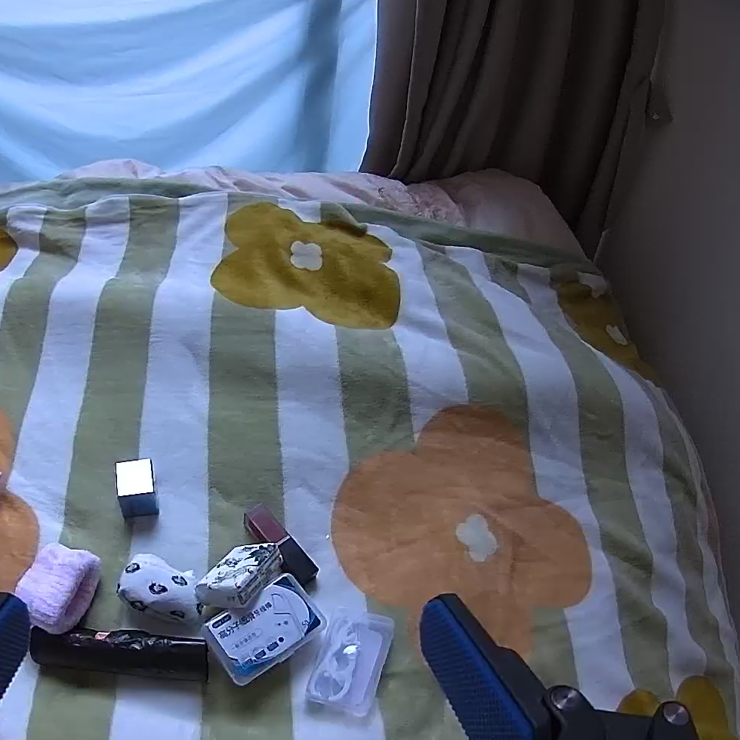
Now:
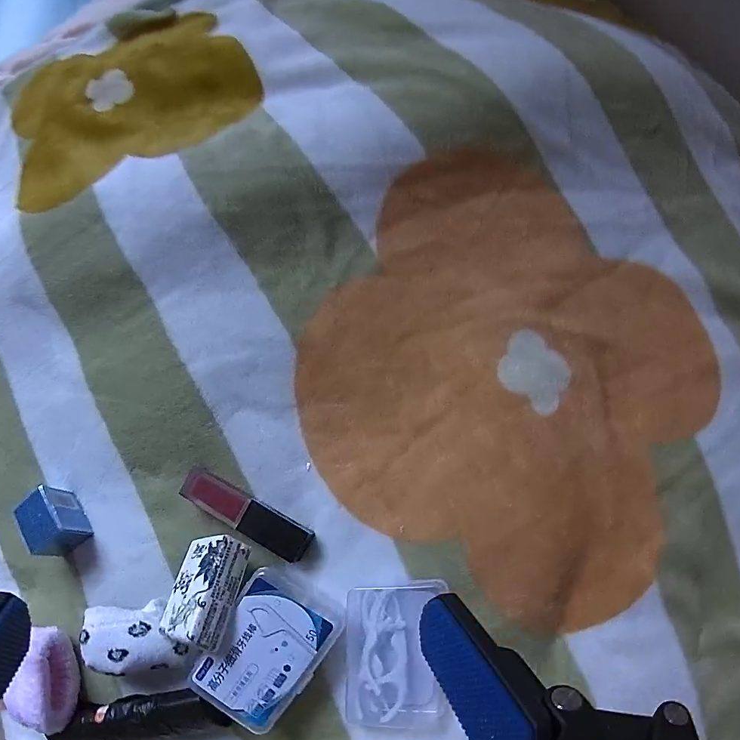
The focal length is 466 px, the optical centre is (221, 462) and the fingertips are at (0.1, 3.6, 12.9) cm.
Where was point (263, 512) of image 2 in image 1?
[295, 546]
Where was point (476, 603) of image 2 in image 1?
[408, 649]
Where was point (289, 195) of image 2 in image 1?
[387, 387]
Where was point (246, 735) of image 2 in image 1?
[213, 692]
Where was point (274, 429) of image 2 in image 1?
[317, 507]
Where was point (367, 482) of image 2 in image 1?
[360, 559]
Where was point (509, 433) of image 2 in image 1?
[453, 561]
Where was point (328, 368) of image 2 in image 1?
[363, 489]
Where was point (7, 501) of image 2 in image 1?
[95, 460]
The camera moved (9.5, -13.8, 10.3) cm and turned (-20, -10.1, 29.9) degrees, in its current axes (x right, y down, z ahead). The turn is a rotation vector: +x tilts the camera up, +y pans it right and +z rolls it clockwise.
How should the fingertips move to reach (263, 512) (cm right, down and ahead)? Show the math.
Same point in image 1: (295, 546)
Lens distortion: small
Without the rotation = (295, 546) rotated by (20, 10.1, -29.9) degrees = (373, 315)
Shift in y = 315 − 512 = -197 px
Pixels from centre = 315 − 462 = -147 px
Depth = (focal length × move down − pixels from centre × move ahead) ÷ shift = (466 × (-13.8) − (-147) × 10.3) ÷ (-197) = (-6430.8 − (-1514.1)) ÷ (-197) = -4916.7 ÷ (-197) = 25.0 cm
Right of the camera = (x − centre x) × depth ÷ focal length = (263 − 221) × 25.0 ÷ 466 = 2.3 cm
Down from the camera = (y − centre y) × depth ÷ focal length = (512 − 462) × 25.0 ÷ 466 = 2.7 cm
From the fingertips = (right, down, depth) − fingertips = (2.3, 2.7, 25.0) − (0.1, 3.6, 12.9) = (2.2, -0.9, 12.1) cm
Is that point where the fingertips would close? no
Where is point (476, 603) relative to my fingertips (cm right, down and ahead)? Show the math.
Same point in image 1: (408, 649)
Lens distortion: large, but it mostly cancels out here
Without the rotation = (408, 649) rotated by (20, 10.1, -29.9) degrees = (532, 349)
Shift in y = 349 − 603 = -254 px
Pixels from centre = 349 − 462 = -113 px
Depth = (focal length × move down − pixels from centre × move ahead) ÷ shift = (466 × (-13.8) − (-113) × 10.3) ÷ (-254) = (-6430.8 − (-1163.9)) ÷ (-254) = -5266.9 ÷ (-254) = 20.7 cm
Right of the camera ≈ 13.3 cm
Down from the camera ≈ 7.3 cm
From the fingertips = (right, down, depth) − fingertips = (13.3, 7.3, 20.7) − (0.1, 3.6, 12.9) = (13.2, 3.7, 7.8) cm
Is that point where the fingertips would close? no
